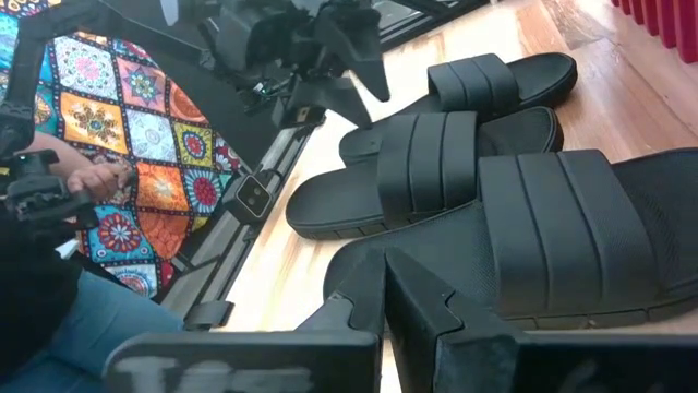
Question: Do you think the patterned cloth at (120, 130) or pixel (248, 345) is closer to the camera?
Answer: pixel (248, 345)

Question: is pixel (578, 187) nearer to camera compared to pixel (154, 167)
(Y/N)
Answer: Y

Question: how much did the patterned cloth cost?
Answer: Can't tell the cloth's price from a photo.

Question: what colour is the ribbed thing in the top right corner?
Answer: It's a pinkish red.

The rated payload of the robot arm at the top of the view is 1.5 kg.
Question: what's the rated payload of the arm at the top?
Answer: 1.5 kg

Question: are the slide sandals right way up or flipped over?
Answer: right way up, soles down

